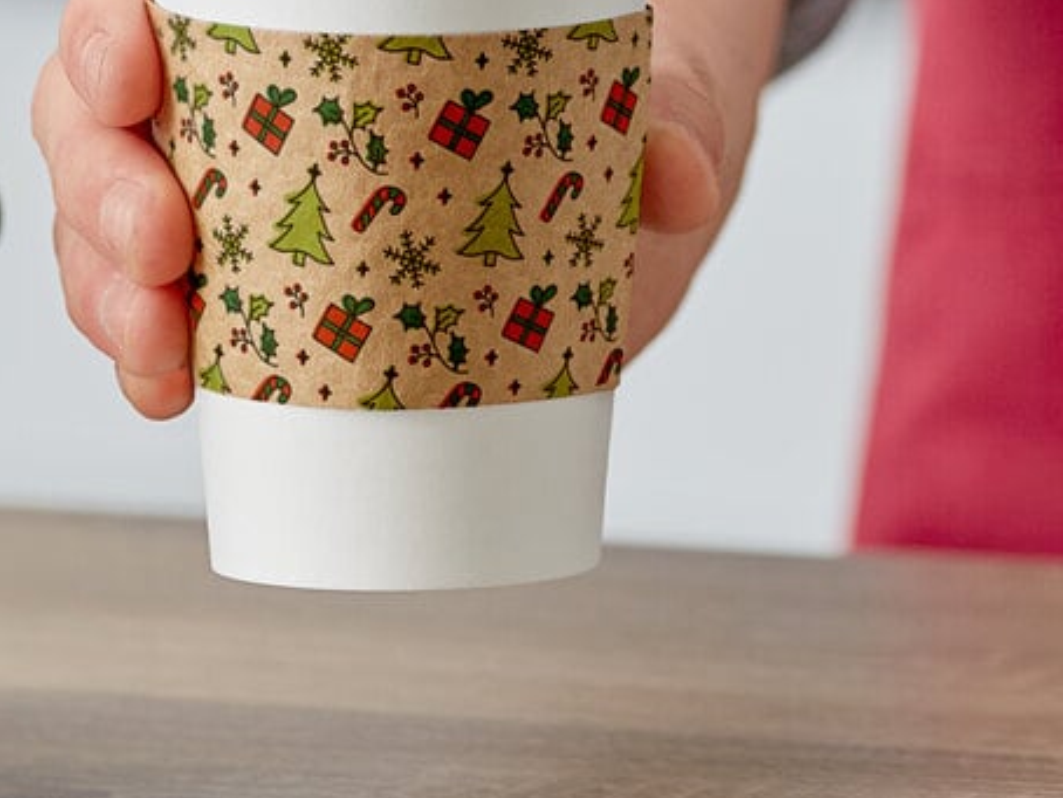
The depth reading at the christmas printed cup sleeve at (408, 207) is 65.4 cm.
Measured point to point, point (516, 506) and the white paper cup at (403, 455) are 2.2 cm apart.
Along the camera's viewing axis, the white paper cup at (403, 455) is 66.9 cm out.
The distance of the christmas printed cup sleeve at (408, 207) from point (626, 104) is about 4.3 cm.
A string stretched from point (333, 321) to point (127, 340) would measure 4.5 cm.
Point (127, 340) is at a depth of 68.9 cm.
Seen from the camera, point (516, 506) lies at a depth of 67.7 cm.
